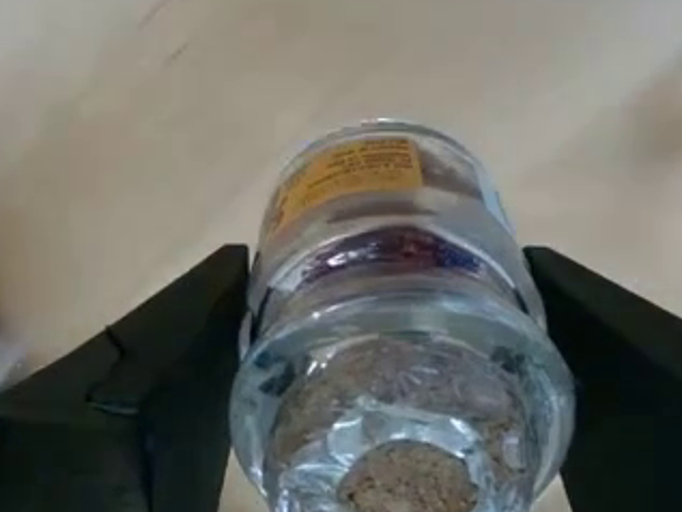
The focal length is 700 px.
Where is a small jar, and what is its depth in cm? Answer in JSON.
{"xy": [403, 405], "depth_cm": 7.1}
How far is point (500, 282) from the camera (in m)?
0.080
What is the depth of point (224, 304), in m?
0.083
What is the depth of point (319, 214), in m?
0.093
